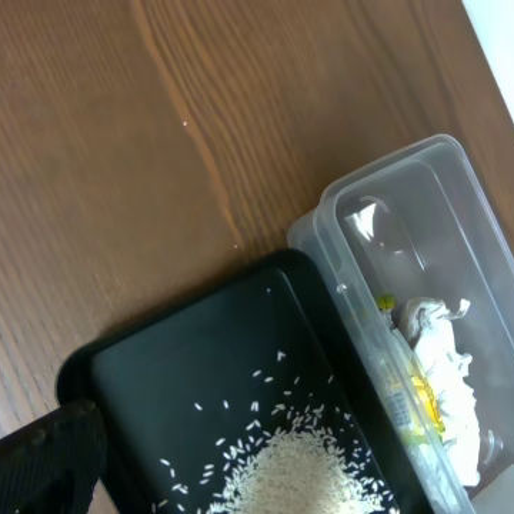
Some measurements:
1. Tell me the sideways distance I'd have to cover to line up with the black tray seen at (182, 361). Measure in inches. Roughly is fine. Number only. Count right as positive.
-4
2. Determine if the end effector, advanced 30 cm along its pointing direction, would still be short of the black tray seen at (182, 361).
no
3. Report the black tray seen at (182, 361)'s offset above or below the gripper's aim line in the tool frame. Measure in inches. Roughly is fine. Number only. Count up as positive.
-6
